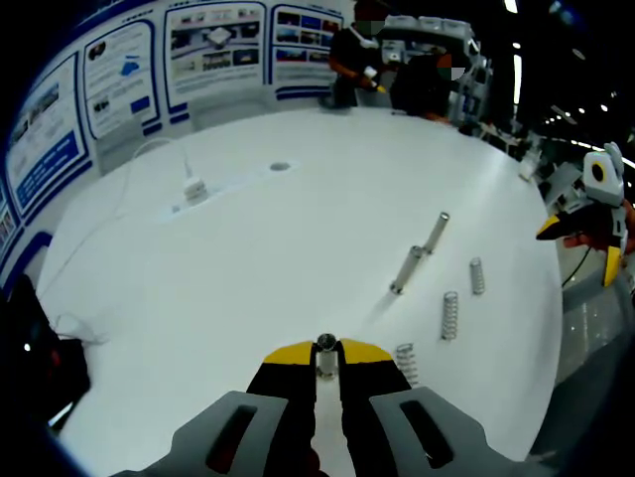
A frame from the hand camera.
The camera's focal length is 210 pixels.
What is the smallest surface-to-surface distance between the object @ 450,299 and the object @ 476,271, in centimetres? 3
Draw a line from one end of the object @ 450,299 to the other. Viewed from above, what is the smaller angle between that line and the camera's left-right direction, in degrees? 71
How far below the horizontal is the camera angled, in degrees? 44
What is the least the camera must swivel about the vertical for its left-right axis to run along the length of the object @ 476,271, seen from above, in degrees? 74
